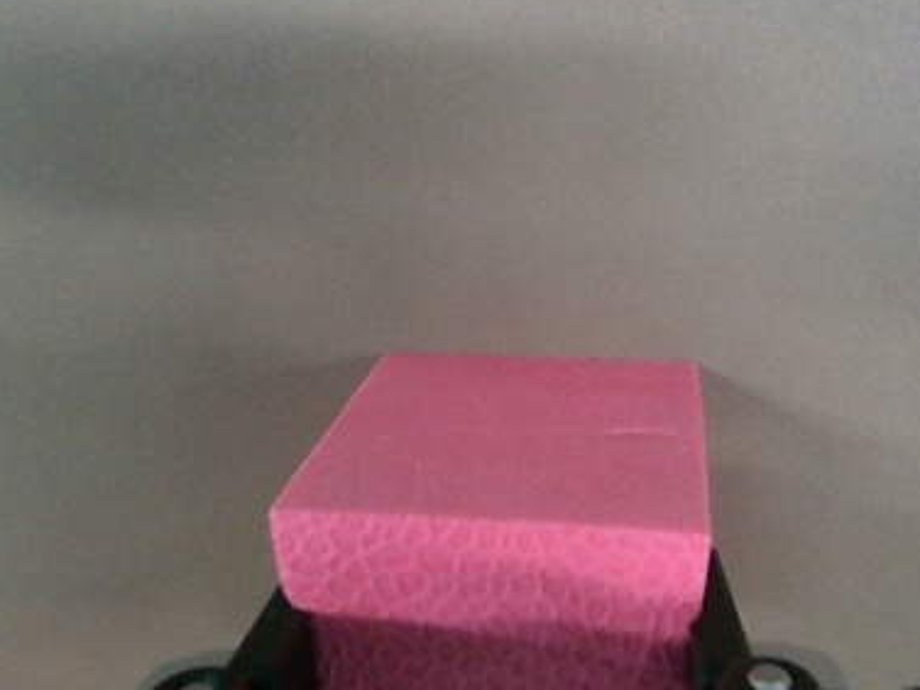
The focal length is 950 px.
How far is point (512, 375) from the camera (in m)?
0.175
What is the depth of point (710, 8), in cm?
16.3
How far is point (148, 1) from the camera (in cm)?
17.1
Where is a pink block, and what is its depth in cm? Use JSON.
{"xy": [493, 534], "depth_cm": 12.8}
